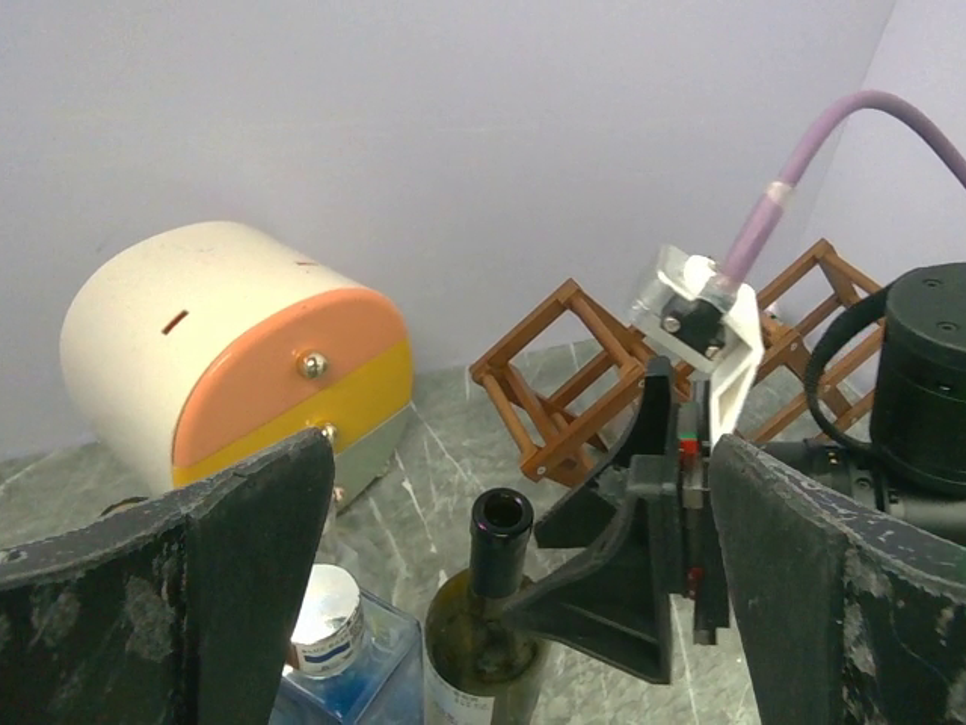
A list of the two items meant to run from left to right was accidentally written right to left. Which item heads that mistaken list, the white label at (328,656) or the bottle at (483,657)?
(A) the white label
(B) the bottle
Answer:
B
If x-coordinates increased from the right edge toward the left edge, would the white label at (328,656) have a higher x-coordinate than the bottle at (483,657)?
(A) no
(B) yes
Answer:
B
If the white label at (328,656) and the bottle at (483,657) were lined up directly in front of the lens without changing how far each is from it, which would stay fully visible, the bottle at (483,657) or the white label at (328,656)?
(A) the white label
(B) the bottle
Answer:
A
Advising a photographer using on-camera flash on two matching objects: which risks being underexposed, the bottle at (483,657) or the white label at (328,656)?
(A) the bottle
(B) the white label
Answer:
A
